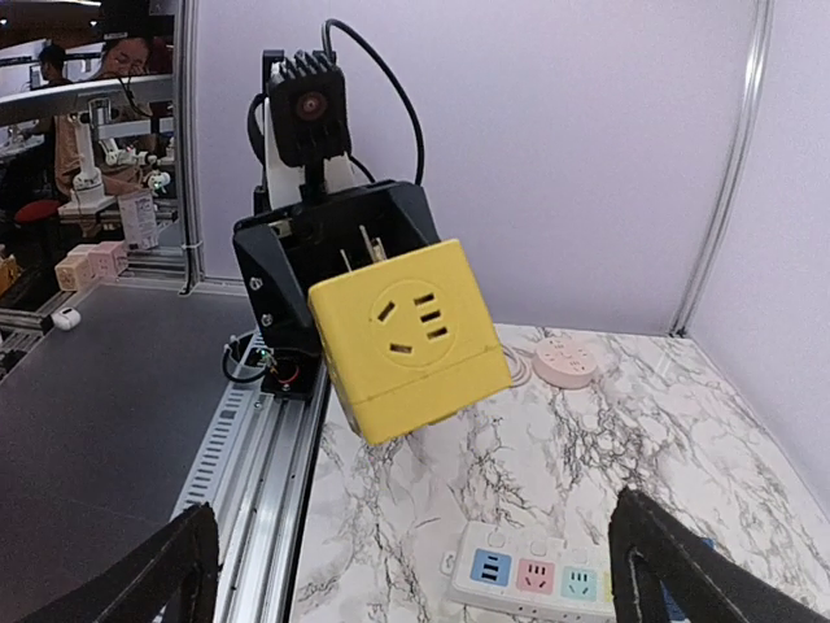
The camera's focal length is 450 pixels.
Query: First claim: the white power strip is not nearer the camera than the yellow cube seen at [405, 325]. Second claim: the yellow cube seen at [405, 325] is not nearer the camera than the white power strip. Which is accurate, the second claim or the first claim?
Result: the first claim
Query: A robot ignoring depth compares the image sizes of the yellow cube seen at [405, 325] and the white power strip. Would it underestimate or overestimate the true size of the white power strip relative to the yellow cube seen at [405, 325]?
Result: underestimate
